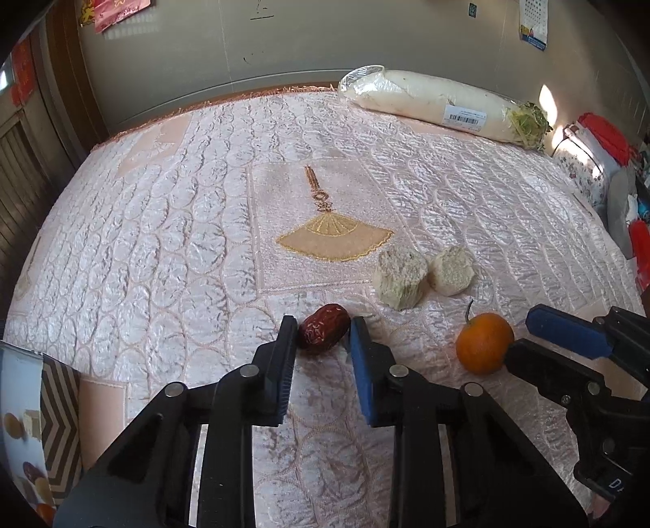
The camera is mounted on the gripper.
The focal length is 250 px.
How much further from the lens than pixel column 247, row 223 is pixel column 371, row 115?
Options: 3.0 inches | 4.2 inches
4.2 inches
Quick one: depth of pixel column 181, row 317?
Options: 2.8 inches | 5.1 inches
5.1 inches
Need depth of pixel column 183, row 432 from the camera.
Options: 3.0 inches | 4.4 inches | 2.0 inches
2.0 inches
Out of pixel column 339, row 51 and pixel column 430, row 186, which is closer in?
Options: pixel column 339, row 51 | pixel column 430, row 186
pixel column 430, row 186
Need depth of pixel column 499, row 119 from the camera.
Options: 8.8 inches | 13.7 inches | 21.1 inches
8.8 inches
Please compute the straight-line distance between pixel column 183, row 432 and pixel column 181, row 317.
Options: 3.6 inches | 5.7 inches | 14.3 inches | 9.0 inches
3.6 inches
